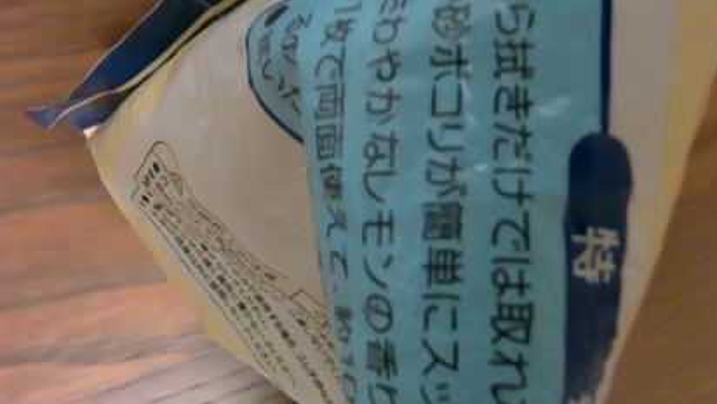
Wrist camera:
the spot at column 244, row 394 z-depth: 17 cm
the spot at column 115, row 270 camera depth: 17 cm
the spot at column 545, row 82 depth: 5 cm
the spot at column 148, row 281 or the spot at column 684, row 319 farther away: the spot at column 684, row 319
